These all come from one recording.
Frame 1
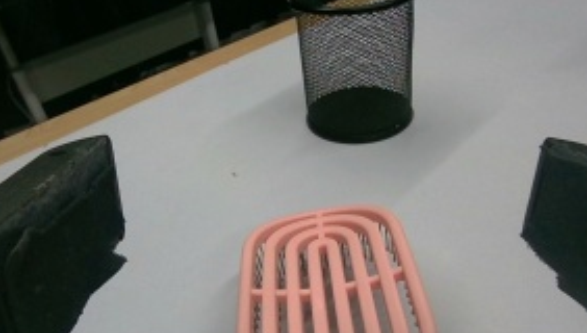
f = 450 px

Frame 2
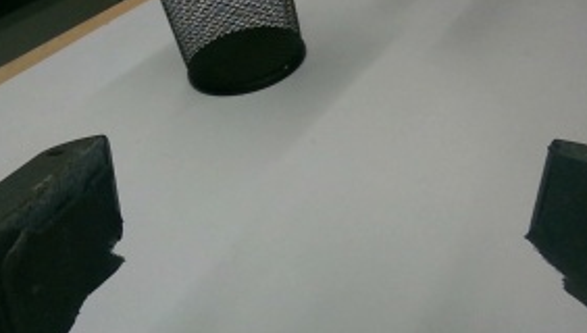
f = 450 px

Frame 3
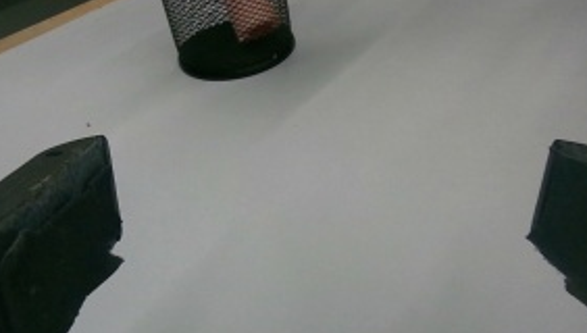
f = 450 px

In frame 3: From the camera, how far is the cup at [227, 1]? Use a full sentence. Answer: Measured from the camera, the cup at [227, 1] is 27.1 cm away.
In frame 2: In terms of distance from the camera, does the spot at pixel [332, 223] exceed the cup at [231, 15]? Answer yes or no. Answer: no
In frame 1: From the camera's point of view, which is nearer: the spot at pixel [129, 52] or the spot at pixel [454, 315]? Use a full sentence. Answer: Of the spot at pixel [454, 315] and the spot at pixel [129, 52], the one nearer the lens is the spot at pixel [454, 315].
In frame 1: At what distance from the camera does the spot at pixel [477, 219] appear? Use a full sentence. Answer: The spot at pixel [477, 219] appears at a camera distance of 25.2 cm.
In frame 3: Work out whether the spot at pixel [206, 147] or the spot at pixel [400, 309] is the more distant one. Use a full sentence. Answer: Between the spot at pixel [206, 147] and the spot at pixel [400, 309], the greater distance from the camera belongs to the spot at pixel [206, 147].
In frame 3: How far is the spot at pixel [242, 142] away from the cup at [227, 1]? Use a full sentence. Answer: From the spot at pixel [242, 142] to the cup at [227, 1] it is 9.2 cm.
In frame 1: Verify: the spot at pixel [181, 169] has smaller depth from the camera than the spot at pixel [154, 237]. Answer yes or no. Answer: no
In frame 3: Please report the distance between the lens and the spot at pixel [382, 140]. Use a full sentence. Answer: The spot at pixel [382, 140] lies at roughly 22.7 cm from the camera.
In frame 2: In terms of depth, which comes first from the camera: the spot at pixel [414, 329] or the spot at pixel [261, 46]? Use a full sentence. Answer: Between the spot at pixel [414, 329] and the spot at pixel [261, 46], the one more in the foreground is the spot at pixel [414, 329].
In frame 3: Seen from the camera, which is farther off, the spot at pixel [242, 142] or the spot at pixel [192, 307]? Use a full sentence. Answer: Between the spot at pixel [242, 142] and the spot at pixel [192, 307], the one lying at greater depth is the spot at pixel [242, 142].
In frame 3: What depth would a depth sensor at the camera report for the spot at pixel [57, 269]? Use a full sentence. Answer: The range from the camera to the spot at pixel [57, 269] is 7.5 cm.
